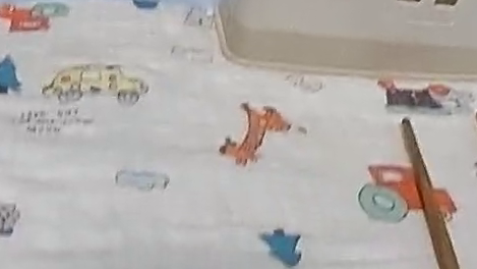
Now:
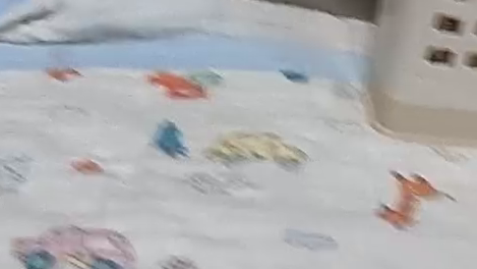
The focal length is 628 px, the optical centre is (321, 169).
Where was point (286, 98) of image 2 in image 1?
[132, 27]
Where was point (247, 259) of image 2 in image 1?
[75, 203]
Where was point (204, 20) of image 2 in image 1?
out of view
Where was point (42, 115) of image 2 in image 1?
out of view
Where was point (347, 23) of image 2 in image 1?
out of view
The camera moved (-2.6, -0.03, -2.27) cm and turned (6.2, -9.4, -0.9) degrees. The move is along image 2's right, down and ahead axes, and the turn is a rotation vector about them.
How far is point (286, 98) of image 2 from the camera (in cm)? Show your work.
In image 1: (132, 27)
Lens distortion: too large to triangulate
Estimated depth ≈ 36.6 cm
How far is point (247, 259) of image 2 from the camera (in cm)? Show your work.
In image 1: (75, 203)
Lens distortion: too large to triangulate
Estimated depth ≈ 26.4 cm
